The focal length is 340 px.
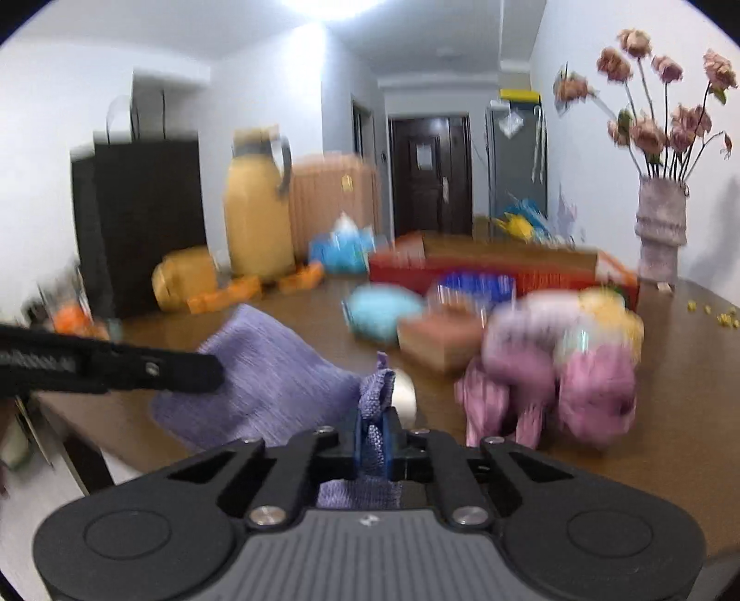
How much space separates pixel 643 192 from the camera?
0.527m

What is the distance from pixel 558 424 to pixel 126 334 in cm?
52.9

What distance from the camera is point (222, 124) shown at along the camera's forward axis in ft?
9.034

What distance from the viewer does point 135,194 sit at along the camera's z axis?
444 millimetres

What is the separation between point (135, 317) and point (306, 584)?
592 millimetres

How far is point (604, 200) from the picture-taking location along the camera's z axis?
1.323 meters

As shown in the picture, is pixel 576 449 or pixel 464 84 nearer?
pixel 576 449

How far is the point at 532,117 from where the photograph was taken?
240.8 cm

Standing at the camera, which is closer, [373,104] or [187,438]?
[187,438]

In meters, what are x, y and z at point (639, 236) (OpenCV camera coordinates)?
(0.599, -0.220, 0.571)

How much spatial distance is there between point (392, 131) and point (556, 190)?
9.546 ft

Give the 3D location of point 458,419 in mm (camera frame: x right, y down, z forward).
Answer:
(58, 57, 222)

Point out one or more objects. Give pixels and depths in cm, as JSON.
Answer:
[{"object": "brown counter", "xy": [625, 463], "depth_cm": 15.8}, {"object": "small brown box", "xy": [440, 342], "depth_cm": 26.4}]

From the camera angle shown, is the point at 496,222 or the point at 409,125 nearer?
the point at 496,222

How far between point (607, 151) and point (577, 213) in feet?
2.095

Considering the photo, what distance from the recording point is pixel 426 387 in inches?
10.33

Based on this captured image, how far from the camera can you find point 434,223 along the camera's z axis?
4.668m

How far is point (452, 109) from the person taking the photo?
3932 millimetres
